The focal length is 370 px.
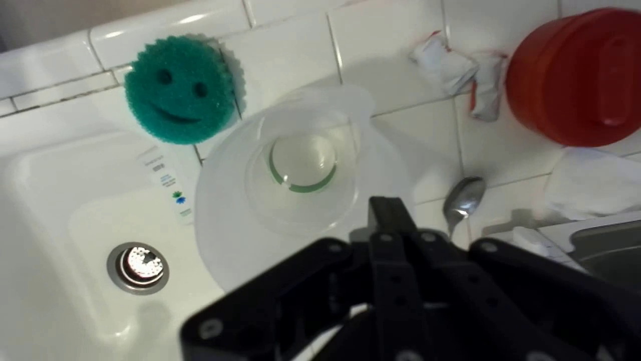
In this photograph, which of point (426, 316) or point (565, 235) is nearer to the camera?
point (426, 316)

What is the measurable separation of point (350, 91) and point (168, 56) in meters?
0.176

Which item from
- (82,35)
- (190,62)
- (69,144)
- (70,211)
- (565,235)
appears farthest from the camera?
(70,211)

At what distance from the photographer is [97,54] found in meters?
0.364

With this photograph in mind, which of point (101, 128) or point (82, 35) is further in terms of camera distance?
point (101, 128)

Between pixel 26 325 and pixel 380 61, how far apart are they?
68.3 cm

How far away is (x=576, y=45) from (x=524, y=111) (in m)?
0.068

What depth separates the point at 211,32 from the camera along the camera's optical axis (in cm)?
36.0

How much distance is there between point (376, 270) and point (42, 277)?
74.1 centimetres

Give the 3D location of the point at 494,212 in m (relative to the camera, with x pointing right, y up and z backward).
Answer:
(0.202, -0.037, -0.431)

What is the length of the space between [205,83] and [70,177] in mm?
410

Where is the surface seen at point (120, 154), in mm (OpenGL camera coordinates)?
(-320, 42, -585)

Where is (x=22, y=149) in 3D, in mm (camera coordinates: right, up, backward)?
(-327, 34, -401)

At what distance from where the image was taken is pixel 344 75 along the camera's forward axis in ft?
1.233

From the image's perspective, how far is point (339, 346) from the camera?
8.3 centimetres

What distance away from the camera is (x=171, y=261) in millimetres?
668

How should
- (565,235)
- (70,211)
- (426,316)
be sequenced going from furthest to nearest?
1. (70,211)
2. (565,235)
3. (426,316)

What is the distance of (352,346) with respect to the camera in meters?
0.083

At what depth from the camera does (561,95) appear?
1.068 ft

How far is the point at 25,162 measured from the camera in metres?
0.593

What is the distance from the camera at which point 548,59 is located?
0.319m

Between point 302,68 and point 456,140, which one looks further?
point 456,140

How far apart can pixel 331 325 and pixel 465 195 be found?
0.323m
